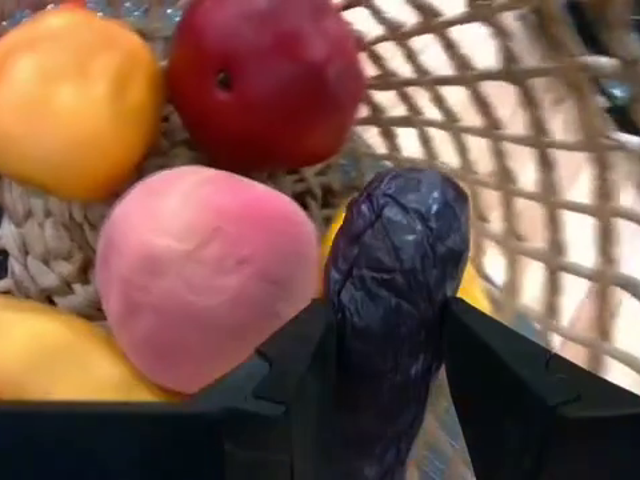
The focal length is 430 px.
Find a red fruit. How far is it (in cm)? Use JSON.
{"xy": [266, 74], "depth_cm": 14.5}
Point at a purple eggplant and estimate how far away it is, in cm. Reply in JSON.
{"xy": [392, 288], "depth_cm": 9.2}
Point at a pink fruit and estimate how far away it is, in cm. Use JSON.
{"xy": [200, 272], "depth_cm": 12.1}
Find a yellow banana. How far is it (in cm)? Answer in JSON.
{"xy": [19, 354], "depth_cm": 12.6}
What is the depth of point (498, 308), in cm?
19.6
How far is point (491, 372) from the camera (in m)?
0.075
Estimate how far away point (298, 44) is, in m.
0.144
